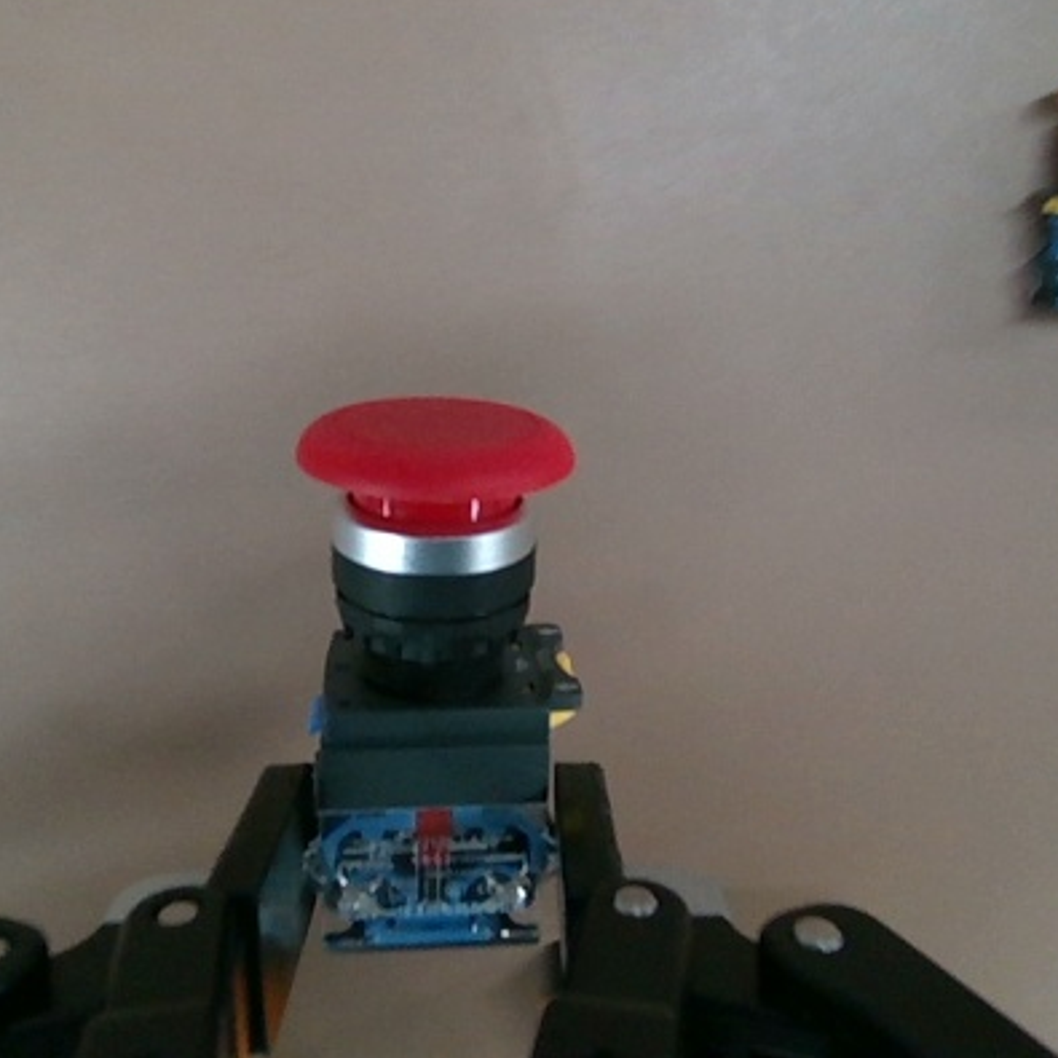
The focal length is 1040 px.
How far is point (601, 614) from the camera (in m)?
0.41
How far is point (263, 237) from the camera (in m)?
0.39
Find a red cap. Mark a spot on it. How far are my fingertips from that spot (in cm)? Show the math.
Where the fingertips would meet: pixel (430, 818), depth ≈ 16.4 cm
Red cap: pixel (424, 464), depth ≈ 14.4 cm
Forward = object depth − fingertip depth = 14.4 − 16.4 = -2.0 cm
Right of the fingertips ≈ 0.0 cm
Down from the fingertips ≈ -5.6 cm
Distance = √(forward² + right² + down²) = √((-2.0)² + 0.0² + (-5.6)²) = 5.9 cm
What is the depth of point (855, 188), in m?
0.37
